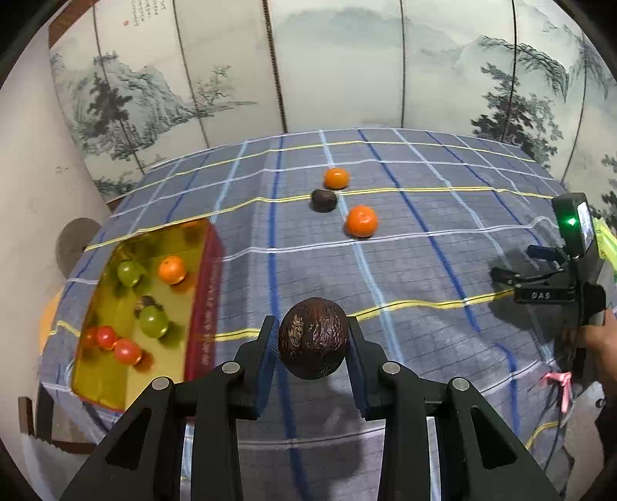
How much distance separates the camera from the checked tablecloth located at (424, 270)? Use metres. Just the number.
Answer: 0.250
Is point (150, 355) or is point (426, 175) the farther one from the camera?
Answer: point (426, 175)
Give me the depth of point (181, 123). Use metres. Just the number.
Answer: 0.957
Say the depth of point (424, 196). Use metres. Just the number.
Answer: 0.343
Next, the distance between the checked tablecloth located at (424, 270) and point (265, 445). Use metres. Just the number.
Answer: 0.242
